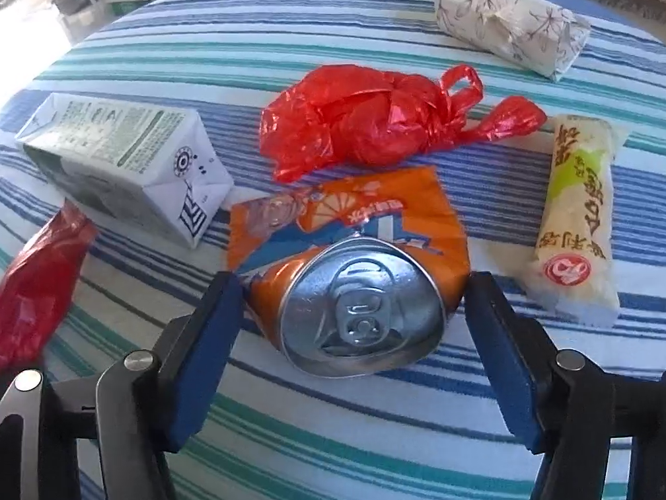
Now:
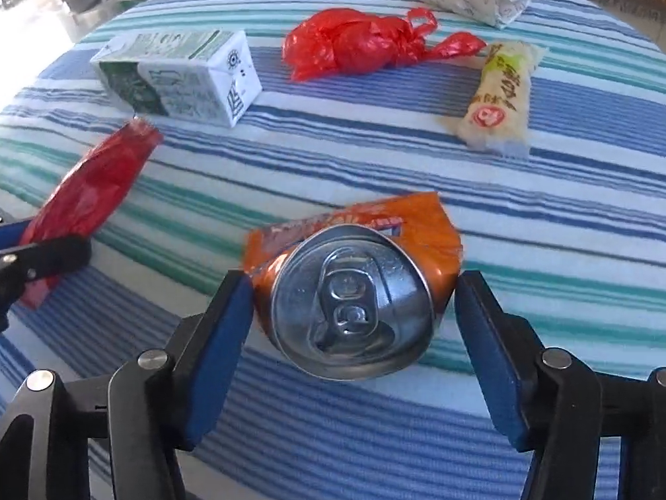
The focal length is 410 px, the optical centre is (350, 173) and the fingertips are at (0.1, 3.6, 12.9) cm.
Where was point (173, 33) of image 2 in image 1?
[107, 106]
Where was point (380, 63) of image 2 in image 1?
[403, 156]
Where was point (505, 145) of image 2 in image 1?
[584, 309]
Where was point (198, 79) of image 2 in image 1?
[133, 196]
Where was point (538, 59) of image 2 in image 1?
[618, 145]
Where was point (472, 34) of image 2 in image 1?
[526, 100]
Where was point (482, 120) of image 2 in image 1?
[558, 276]
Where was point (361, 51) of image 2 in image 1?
[374, 147]
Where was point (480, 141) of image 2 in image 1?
[551, 300]
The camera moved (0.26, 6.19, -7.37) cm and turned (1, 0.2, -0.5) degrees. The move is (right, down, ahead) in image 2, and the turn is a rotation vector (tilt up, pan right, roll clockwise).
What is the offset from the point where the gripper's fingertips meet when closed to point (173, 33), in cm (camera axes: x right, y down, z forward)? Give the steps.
In image 1: (107, 106)
Lens distortion: too large to triangulate
Estimated depth ≈ 23.7 cm
Right of the camera ≈ -11.5 cm
Down from the camera ≈ -9.1 cm
From the fingertips = (right, down, depth) − fingertips = (-11.5, -9.1, 23.7) − (0.1, 3.6, 12.9) = (-11.6, -12.7, 10.8) cm
If I closed now, would that point be between the fingertips? no
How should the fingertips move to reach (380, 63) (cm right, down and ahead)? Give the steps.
In image 1: (403, 156)
Lens distortion: small
Without the rotation = (403, 156) rotated by (-1, -0.2, 0.5) degrees = (402, 164)
Disparity in y = 164 − 63 = 101 px
Pixels from centre = 164 − 173 = -9 px
Depth = (focal length × move down − pixels from centre × move ahead) / disparity = (410 × 6.19 − (-9) × (-7.37)) / 101 = (2537.9 − 66.33) / 101 = 2471.57 / 101 = 24.5 cm
Right of the camera ≈ 1.9 cm
Down from the camera ≈ -6.8 cm
From the fingertips = (right, down, depth) − fingertips = (1.9, -6.8, 24.5) − (0.1, 3.6, 12.9) = (1.8, -10.4, 11.6) cm
If I closed now, would that point be between the fingertips? no
